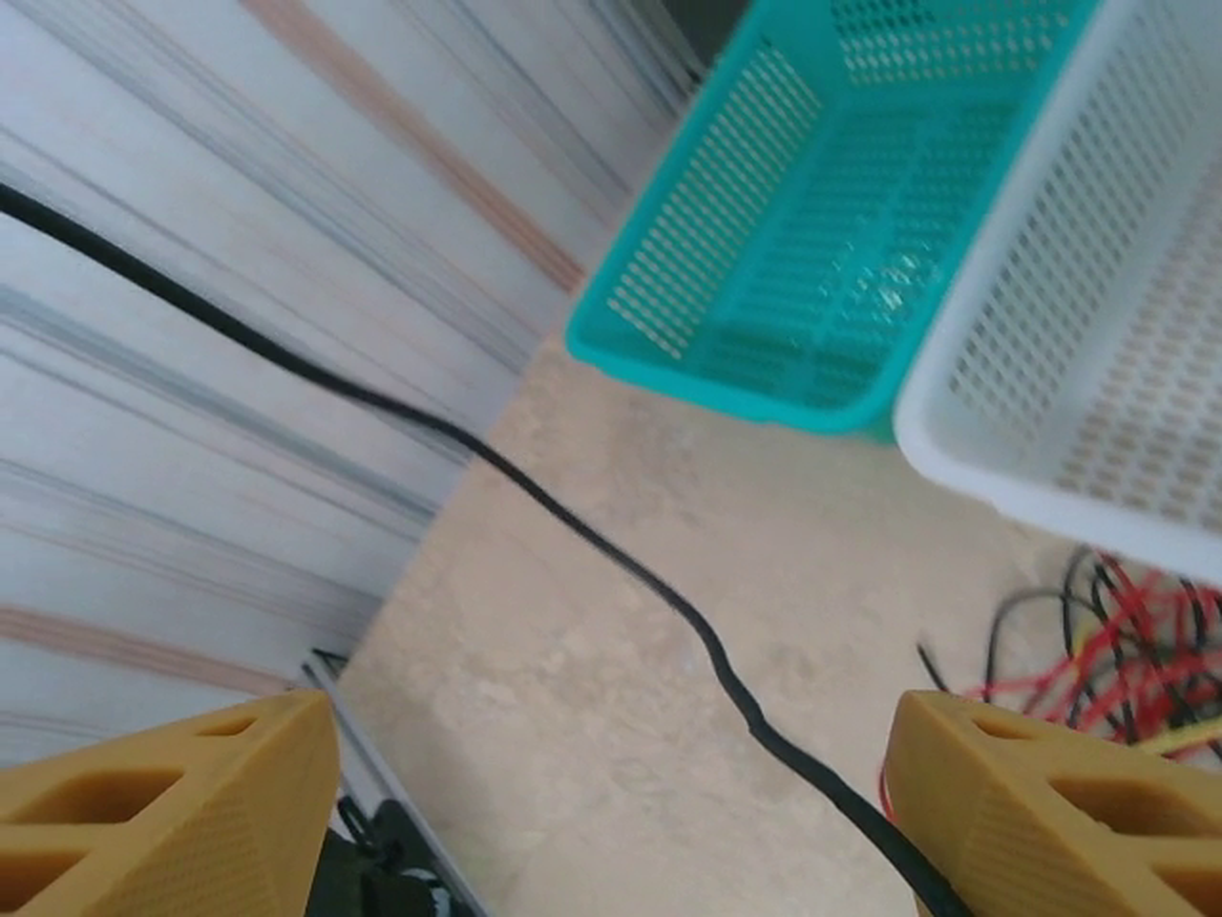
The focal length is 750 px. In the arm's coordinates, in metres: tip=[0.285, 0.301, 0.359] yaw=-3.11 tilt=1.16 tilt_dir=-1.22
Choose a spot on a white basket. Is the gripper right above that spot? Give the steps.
White basket: at (1062, 400)
Where the gripper would land: (1080, 888)
Offset right in the picture ~ 0.064 m (measured parallel to the ground, though from here the point appears left of the landing spot)
Offset up in the picture ~ 0.225 m
Picture right, in the arm's axes = (cos(yaw), sin(yaw)) = (cos(-3.11), sin(-3.11)) = (-1.000, -0.032)
Picture up, in the arm's axes = (-sin(yaw), cos(yaw)) = (0.032, -1.000)
Move = offset right * picture right + offset up * picture up = 0.064 * (-1.000, -0.032) + 0.225 * (0.032, -1.000) = (-0.057, -0.227) m
New position = tip + move = (0.285, 0.301) + (-0.057, -0.227) = (0.228, 0.074) m
Length of the move = sqrt((-0.057)**2 + (-0.227)**2) = 0.234 m
Lined up (within 0.02 m)? 0.234 >= 0.02, so no
